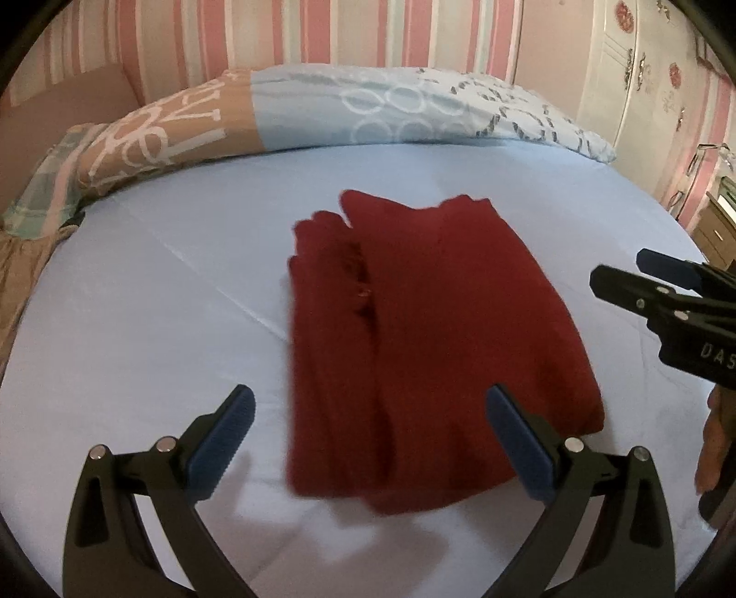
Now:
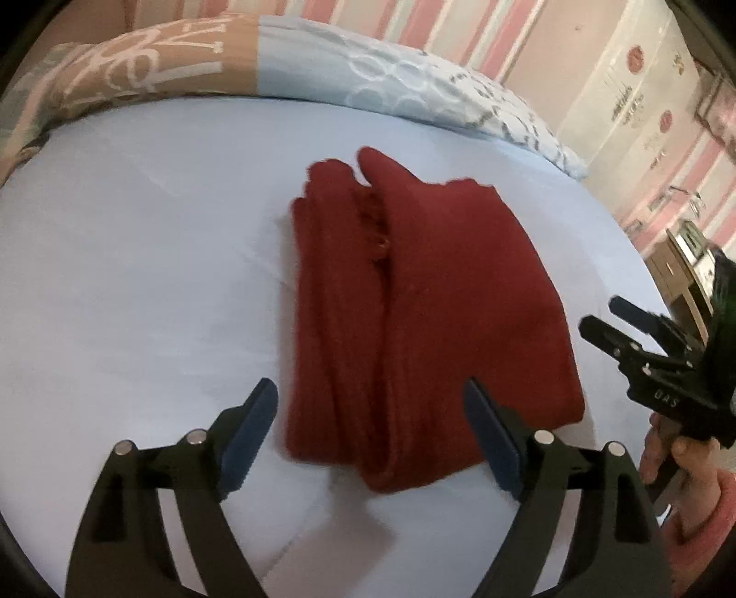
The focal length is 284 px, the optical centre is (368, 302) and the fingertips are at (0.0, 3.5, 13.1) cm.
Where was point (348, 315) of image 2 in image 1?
[334, 365]
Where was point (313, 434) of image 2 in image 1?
[314, 470]
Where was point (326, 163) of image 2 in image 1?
[311, 218]
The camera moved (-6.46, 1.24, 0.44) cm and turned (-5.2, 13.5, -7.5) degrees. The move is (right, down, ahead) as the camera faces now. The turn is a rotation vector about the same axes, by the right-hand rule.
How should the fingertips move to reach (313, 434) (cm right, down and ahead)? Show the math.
Match in image 1: (314, 470)
Lens distortion: too large to triangulate
Depth by eye: about 13.5 cm
Right of the camera: about -2.9 cm
Down from the camera: about 6.9 cm
Offset = (right, down, depth) - fingertips = (-2.9, 6.9, 13.5) - (0.0, 3.5, 13.1) = (-2.9, 3.4, 0.4) cm
Between the fingers? no
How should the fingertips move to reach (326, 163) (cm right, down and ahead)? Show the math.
Match in image 1: (311, 218)
Lens distortion: small
Corrected for the turn = (311, 218) rotated by (5.2, -13.5, 7.5) degrees = (248, 169)
Shift in x = 248 - 326 = -78 px
Pixels from centre = 248 - 368 = -120 px
Depth = (focal length * move right - pixels from centre * move ahead) / shift = (284 * (-6.46) - (-120) * 0.44) / (-78) = (-1834.64 - (-52.8)) / (-78) = -1781.84 / (-78) = 22.8 cm
Right of the camera: about -3.6 cm
Down from the camera: about -12.3 cm
Offset = (right, down, depth) - fingertips = (-3.6, -12.3, 22.8) - (0.0, 3.5, 13.1) = (-3.6, -15.8, 9.7) cm
Between the fingers? no
